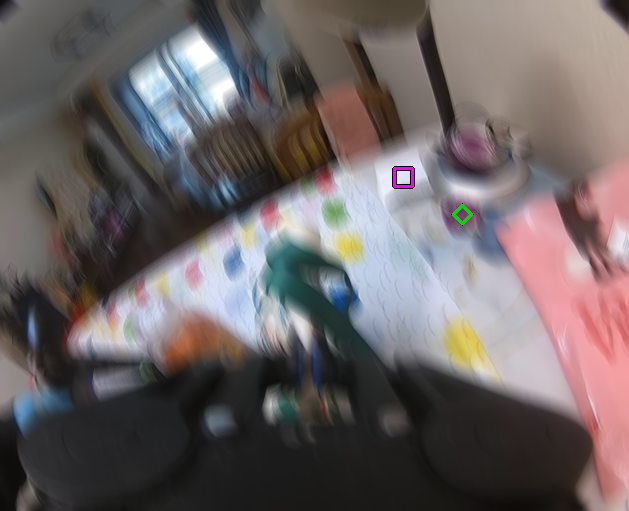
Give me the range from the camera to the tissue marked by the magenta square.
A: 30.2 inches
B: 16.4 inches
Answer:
B
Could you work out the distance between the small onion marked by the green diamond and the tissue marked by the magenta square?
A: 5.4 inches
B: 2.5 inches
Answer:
A
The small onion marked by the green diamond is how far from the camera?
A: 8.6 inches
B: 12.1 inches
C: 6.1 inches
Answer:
B
